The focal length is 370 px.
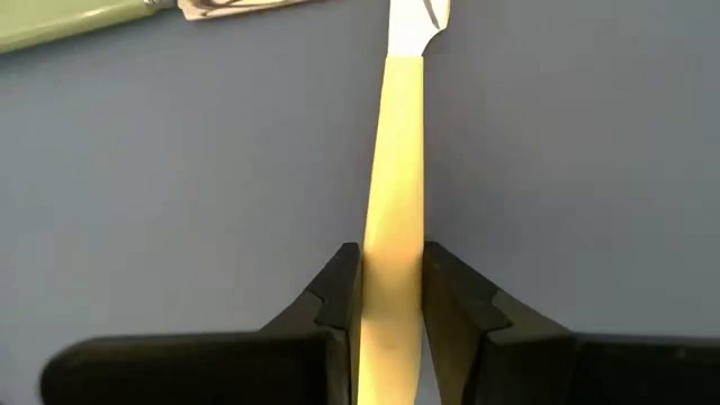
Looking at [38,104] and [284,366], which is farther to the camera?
[38,104]

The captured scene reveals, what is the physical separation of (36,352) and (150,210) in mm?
103

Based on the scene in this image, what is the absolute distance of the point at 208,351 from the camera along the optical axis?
3.5 centimetres

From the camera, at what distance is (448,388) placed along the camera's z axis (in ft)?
0.269

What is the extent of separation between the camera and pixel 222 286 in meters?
0.145

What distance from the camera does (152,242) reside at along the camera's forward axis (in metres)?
0.148

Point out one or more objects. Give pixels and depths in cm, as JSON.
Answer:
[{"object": "pale yellow utensil", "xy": [392, 169], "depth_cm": 10.6}]

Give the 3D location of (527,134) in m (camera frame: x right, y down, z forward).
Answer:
(0.052, -0.021, 0.112)

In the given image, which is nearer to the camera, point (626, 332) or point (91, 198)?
point (626, 332)

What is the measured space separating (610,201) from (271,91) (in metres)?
0.115

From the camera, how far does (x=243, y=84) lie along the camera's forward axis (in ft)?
0.418

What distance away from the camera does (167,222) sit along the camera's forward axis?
0.475 feet

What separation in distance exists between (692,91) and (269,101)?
0.127m

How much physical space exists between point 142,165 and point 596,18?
162 mm

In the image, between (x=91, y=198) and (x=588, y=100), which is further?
(x=91, y=198)

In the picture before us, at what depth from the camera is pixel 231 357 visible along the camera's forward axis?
0.113 ft

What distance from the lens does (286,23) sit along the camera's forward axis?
0.121m

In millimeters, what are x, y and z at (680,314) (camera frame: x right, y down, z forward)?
(100, 35, 112)
